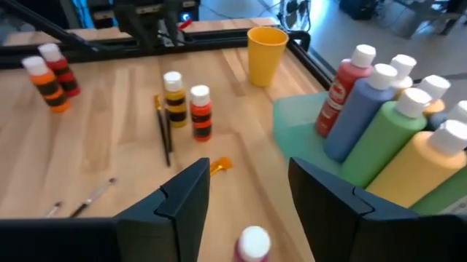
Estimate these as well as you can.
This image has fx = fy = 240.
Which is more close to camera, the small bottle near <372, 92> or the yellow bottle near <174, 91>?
The small bottle.
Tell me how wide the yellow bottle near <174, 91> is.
0.031 meters.
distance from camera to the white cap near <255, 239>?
0.202 meters.
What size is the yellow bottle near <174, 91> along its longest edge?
0.099 meters.
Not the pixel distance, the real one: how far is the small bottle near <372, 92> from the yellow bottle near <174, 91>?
0.280 meters.
